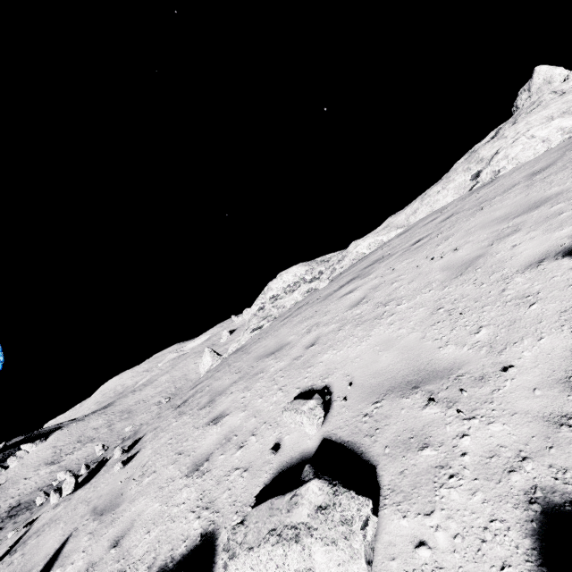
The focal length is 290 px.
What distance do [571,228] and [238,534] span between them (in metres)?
5.29

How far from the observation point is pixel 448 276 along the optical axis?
4.77 meters

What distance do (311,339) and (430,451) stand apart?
3.81 m

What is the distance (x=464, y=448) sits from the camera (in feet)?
7.41

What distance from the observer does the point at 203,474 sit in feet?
13.8

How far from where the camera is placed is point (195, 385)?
373 inches

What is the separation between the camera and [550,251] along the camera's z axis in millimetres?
3670

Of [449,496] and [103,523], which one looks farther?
[103,523]

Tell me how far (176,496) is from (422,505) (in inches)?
141

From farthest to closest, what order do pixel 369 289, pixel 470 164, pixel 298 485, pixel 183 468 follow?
pixel 470 164 → pixel 369 289 → pixel 183 468 → pixel 298 485

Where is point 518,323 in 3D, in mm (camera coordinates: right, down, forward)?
(2439, 389, 2996)

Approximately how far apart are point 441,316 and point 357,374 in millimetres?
1401

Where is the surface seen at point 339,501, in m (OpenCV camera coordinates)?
(0.40, 1.61, 2.14)

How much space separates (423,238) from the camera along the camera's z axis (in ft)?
25.2

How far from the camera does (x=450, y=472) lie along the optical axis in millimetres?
2176

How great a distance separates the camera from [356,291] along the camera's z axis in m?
6.96

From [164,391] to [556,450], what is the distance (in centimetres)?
6816

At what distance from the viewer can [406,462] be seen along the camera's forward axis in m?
2.45

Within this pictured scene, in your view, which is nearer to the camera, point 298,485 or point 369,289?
point 298,485

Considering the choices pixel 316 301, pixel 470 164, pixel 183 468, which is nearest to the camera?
pixel 183 468

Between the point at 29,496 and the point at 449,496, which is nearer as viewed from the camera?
the point at 449,496

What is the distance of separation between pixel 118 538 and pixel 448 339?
5349mm

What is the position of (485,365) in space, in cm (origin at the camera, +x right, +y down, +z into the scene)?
(195, 78, 279)
